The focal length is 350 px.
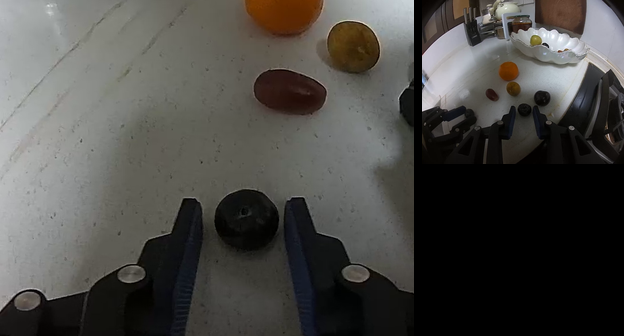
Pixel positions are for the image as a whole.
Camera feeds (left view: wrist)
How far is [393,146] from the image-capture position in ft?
0.47

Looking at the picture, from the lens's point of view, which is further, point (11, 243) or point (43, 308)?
point (11, 243)

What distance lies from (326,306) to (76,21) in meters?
0.23

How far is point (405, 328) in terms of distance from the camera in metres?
0.06

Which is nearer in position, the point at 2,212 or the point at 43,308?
the point at 43,308

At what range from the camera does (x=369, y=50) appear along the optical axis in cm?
15.1

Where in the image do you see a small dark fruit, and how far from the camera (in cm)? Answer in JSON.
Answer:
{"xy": [247, 220], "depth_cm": 12.0}

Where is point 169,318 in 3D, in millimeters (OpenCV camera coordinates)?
(-9, 34, 74)

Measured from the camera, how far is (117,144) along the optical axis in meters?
0.16

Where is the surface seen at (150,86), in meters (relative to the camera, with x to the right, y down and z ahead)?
(-0.029, -0.041, 0.175)

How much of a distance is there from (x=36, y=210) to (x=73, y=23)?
13.7cm

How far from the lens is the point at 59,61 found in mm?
195

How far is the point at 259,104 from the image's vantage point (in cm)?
16.2

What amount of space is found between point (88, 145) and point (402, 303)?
0.14 metres

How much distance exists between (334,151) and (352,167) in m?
0.01

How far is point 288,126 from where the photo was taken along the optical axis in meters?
0.15

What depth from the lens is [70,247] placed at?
0.439 feet

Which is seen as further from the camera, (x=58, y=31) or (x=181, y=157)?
(x=58, y=31)
